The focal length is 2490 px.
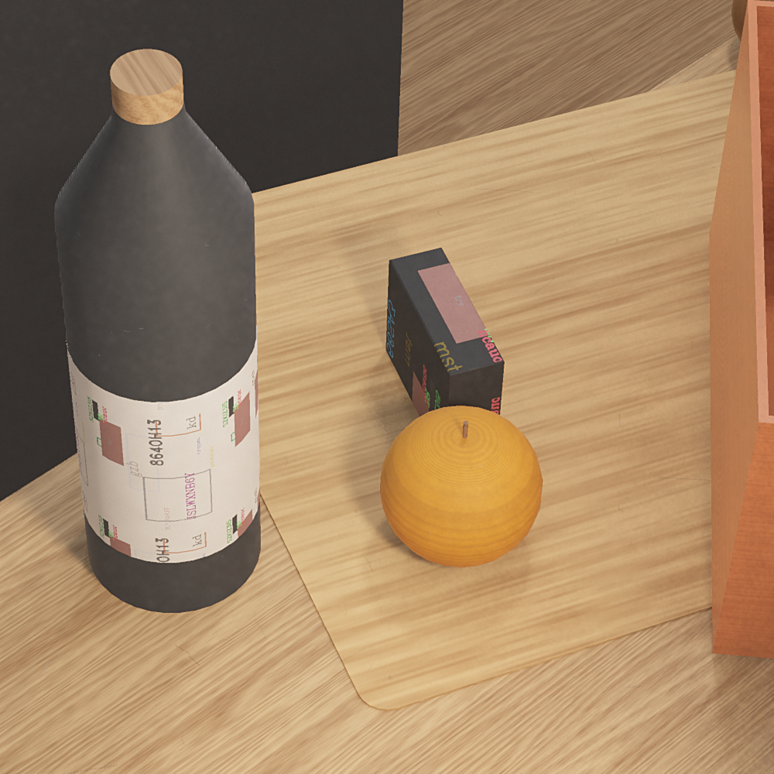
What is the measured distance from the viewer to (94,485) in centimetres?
118.7

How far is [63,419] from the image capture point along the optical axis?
1889 millimetres

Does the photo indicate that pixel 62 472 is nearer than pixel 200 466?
No

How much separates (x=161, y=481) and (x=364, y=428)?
0.185 metres

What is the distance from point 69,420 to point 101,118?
27.9cm

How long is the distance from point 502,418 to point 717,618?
5.71 inches

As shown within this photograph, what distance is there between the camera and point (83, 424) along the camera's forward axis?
116.2cm

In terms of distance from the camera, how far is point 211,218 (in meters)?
1.067

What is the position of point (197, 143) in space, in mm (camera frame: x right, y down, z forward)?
(-81, -104, 1060)

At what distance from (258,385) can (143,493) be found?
18.3 cm

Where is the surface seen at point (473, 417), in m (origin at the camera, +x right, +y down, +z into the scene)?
(0.043, 0.015, 1.228)

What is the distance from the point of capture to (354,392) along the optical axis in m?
1.337

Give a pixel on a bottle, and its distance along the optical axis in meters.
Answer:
[162, 348], 1.096 meters

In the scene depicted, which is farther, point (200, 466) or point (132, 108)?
point (200, 466)

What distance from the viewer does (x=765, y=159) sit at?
1377mm

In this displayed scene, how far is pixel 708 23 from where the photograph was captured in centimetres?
261.1

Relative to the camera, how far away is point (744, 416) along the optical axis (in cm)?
115.9

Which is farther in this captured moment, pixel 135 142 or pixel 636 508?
pixel 636 508
